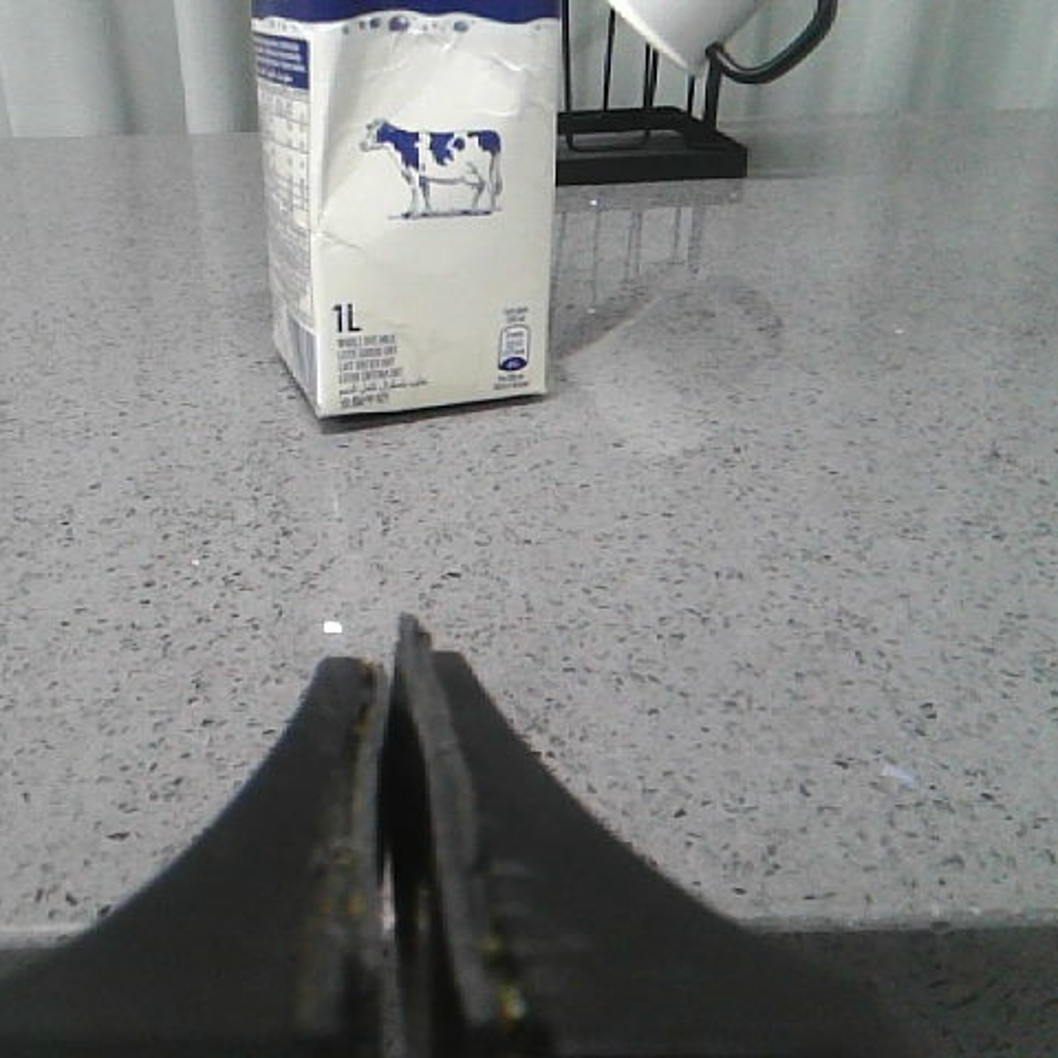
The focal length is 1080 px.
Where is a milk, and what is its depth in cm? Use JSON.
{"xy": [406, 115], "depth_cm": 28.9}
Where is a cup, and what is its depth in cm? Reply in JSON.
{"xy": [684, 42], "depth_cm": 53.6}
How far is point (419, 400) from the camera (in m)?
0.325
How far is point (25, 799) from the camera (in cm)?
19.8
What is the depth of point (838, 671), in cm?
22.2
